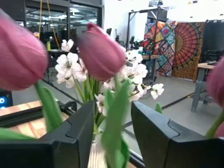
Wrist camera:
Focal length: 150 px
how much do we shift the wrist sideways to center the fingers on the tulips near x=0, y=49 5.8cm left
